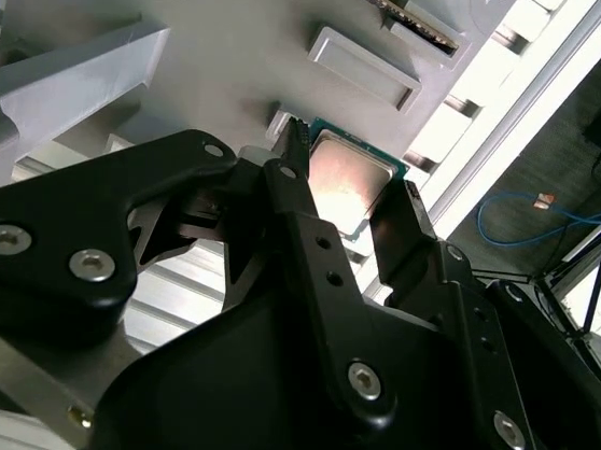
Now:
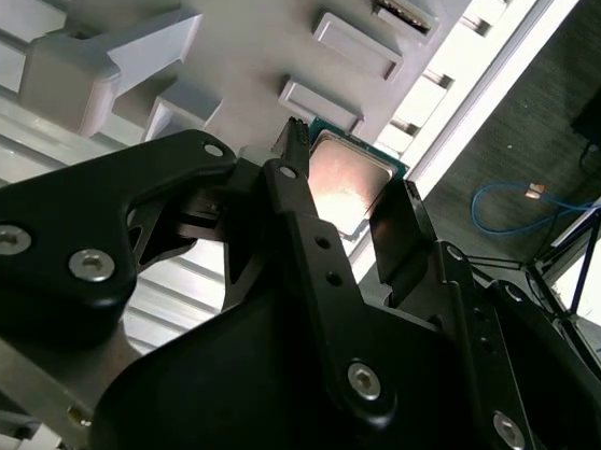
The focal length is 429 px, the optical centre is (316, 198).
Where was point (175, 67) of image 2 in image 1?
[137, 93]
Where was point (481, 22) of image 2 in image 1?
[517, 37]
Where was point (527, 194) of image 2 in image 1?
[535, 204]
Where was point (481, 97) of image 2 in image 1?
[514, 128]
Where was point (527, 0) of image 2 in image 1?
[576, 10]
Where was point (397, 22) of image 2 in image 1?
[414, 38]
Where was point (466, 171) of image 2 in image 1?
hidden
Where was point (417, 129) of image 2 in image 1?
[434, 165]
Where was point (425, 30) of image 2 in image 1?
[451, 50]
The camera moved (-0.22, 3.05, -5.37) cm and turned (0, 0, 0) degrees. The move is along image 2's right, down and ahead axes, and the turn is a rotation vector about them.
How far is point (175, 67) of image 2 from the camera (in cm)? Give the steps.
In image 1: (137, 93)
Lens distortion: small
Without the rotation = (137, 93) rotated by (0, 0, 0) degrees = (137, 93)
Shift in x = 137 - 175 = -38 px
Pixels from centre = 137 - 316 = -179 px
Depth = (focal length × move right - pixels from centre × move ahead) / shift = (429 × (-0.22) - (-179) × (-5.37)) / (-38) = (-94.38 - 961.23) / (-38) = -1055.61 / (-38) = 27.8 cm
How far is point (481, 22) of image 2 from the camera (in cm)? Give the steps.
In image 1: (517, 37)
Lens distortion: small
Without the rotation = (517, 37) rotated by (0, 0, 0) degrees = (517, 37)
Shift in x = 517 - 481 = 36 px
Pixels from centre = 517 - 316 = 201 px
Depth = (focal length × move right - pixels from centre × move ahead) / shift = (429 × (-0.22) - 201 × (-5.37)) / 36 = (-94.38 - (-1079.37)) / 36 = 984.99 / 36 = 27.4 cm
